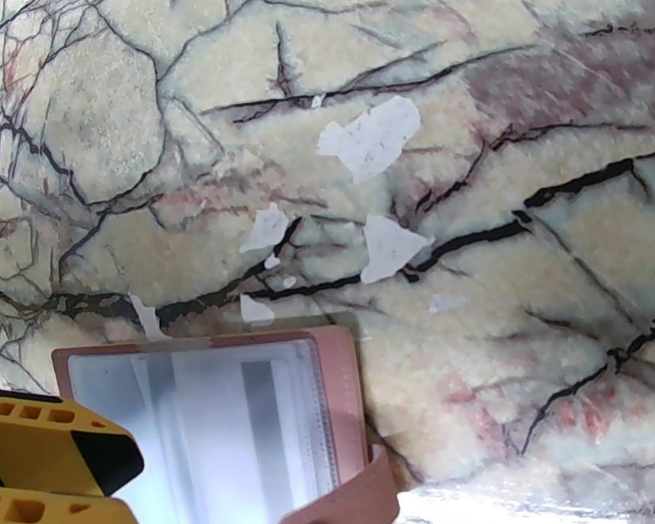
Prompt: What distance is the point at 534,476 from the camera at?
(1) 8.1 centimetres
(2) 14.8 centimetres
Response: (2) 14.8 centimetres

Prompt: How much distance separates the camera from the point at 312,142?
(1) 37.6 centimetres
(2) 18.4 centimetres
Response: (2) 18.4 centimetres

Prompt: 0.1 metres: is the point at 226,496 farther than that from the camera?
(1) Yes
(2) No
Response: (1) Yes

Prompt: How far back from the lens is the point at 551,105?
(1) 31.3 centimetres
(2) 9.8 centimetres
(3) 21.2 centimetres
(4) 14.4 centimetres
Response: (4) 14.4 centimetres

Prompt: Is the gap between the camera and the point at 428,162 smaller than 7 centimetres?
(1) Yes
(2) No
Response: (2) No

